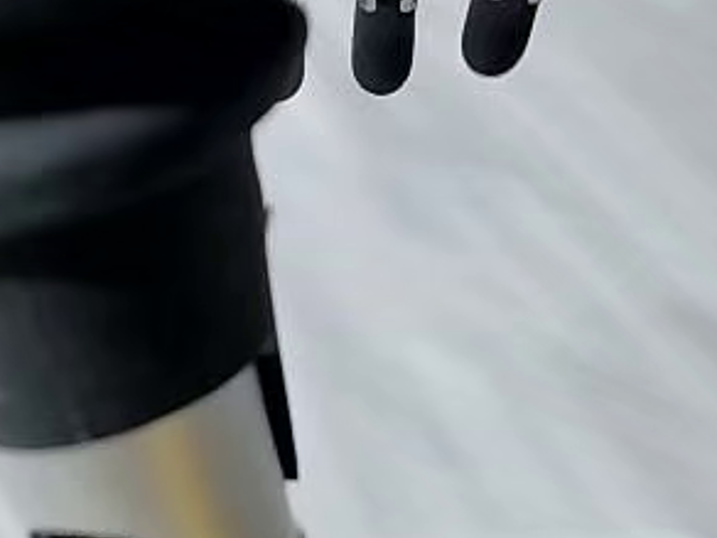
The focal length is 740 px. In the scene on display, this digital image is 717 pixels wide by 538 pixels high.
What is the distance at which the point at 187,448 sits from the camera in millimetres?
68

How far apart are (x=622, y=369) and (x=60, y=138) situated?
0.609 m

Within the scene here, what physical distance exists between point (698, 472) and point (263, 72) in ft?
1.922

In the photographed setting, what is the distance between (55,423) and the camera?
0.061m

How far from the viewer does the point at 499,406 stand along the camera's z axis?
0.670m

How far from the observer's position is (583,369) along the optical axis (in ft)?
2.064

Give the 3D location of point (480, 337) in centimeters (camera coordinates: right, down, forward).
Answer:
(11.1, 6.3, 69.5)

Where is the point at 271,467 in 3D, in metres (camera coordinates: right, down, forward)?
(-0.009, 0.021, 0.081)

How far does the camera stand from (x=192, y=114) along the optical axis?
55 millimetres

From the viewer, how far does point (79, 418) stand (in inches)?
2.42

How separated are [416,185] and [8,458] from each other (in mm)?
710

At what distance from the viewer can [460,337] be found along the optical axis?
706 mm

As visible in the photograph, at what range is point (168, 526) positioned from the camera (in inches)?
2.81

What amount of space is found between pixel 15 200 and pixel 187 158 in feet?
0.041

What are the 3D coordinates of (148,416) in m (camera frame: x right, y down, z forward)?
(-0.018, 0.013, 0.064)

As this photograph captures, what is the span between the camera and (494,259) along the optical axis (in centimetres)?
69.8

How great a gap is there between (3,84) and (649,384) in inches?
23.90

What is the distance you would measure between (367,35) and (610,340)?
50.1cm
